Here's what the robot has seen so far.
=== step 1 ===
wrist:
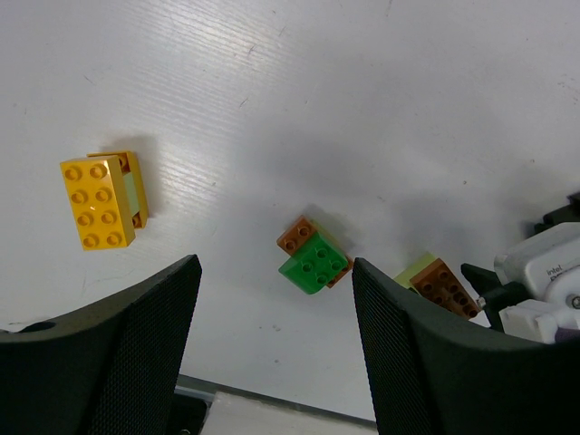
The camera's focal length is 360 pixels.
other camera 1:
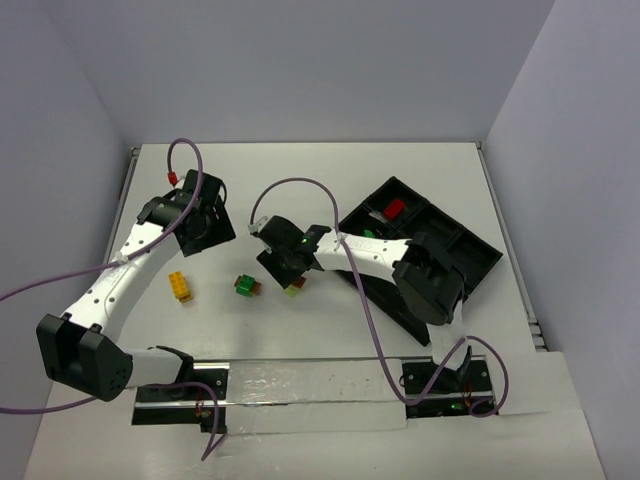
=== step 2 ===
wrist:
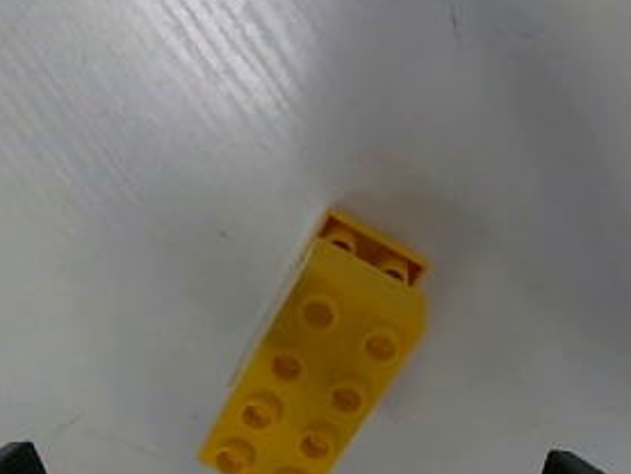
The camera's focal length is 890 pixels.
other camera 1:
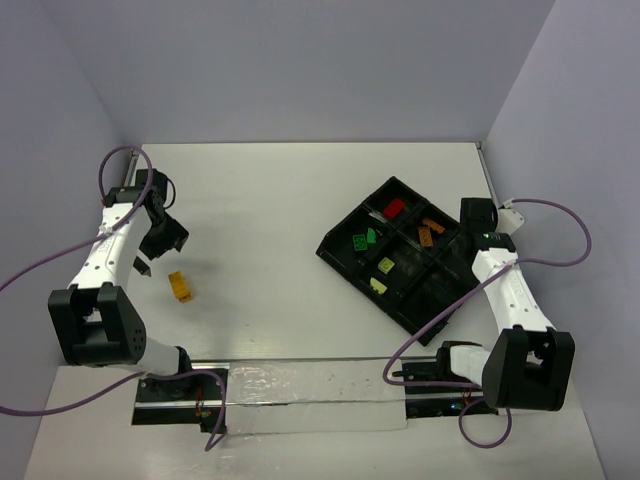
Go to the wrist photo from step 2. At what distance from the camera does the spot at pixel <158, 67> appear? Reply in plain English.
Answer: Looks like 25.2 centimeters.
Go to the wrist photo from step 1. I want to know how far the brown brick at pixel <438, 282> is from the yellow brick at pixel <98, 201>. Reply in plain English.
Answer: 26.6 centimeters
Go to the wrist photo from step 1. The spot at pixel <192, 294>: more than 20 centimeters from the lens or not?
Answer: no
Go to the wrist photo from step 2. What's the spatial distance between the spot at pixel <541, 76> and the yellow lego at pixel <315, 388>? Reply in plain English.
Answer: ~10.0 centimeters
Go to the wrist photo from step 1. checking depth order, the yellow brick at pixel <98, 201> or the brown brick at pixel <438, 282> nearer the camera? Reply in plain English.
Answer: The nearer one is the yellow brick.
